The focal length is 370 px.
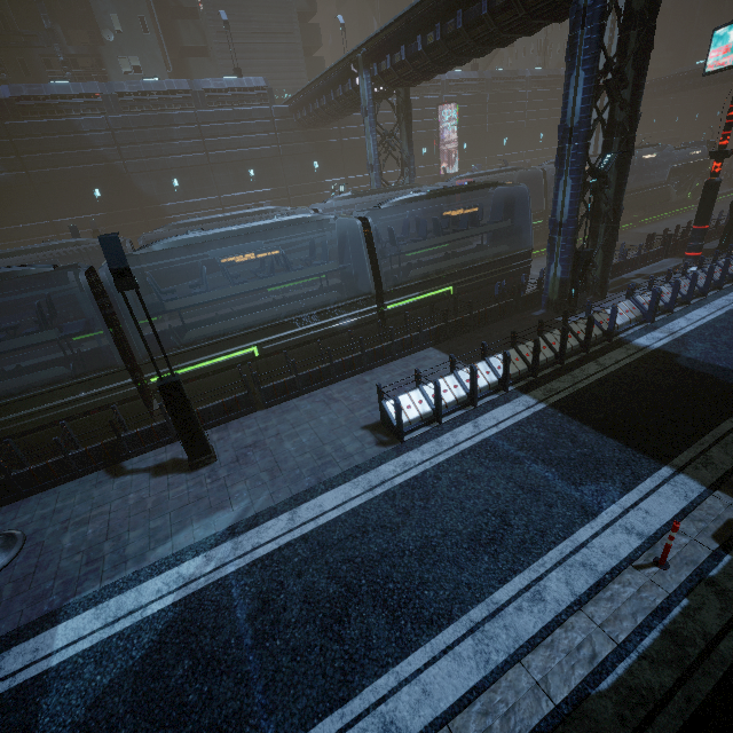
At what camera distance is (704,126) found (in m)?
59.9

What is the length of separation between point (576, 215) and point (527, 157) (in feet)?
130

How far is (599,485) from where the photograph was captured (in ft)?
24.1

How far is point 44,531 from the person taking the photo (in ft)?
26.7

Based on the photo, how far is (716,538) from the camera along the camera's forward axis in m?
6.09

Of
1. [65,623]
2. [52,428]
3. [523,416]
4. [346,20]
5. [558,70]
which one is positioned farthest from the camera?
[346,20]

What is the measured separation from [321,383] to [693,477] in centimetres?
946

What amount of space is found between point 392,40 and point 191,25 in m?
32.3

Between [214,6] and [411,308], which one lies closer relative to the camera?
[411,308]

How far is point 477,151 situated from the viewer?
136ft

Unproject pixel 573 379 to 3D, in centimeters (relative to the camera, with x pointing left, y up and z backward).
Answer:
(-606, -39, -1075)

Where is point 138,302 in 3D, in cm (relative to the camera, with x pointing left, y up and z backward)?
(1127, 314, -1808)

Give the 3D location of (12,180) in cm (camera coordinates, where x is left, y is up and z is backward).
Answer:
(2403, 1262, -2484)

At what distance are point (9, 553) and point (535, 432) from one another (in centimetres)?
1185

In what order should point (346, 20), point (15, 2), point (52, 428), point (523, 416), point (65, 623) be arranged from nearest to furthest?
point (65, 623) < point (523, 416) < point (52, 428) < point (15, 2) < point (346, 20)

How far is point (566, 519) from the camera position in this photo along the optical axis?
678cm

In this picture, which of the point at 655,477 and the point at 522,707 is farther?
the point at 655,477

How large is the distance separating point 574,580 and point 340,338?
32.6 feet

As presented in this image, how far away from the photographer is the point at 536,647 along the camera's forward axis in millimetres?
5078

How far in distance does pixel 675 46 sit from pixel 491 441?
102 m

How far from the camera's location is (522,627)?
5.35 metres

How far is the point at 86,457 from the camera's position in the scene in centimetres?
957

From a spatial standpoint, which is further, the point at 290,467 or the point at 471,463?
the point at 290,467
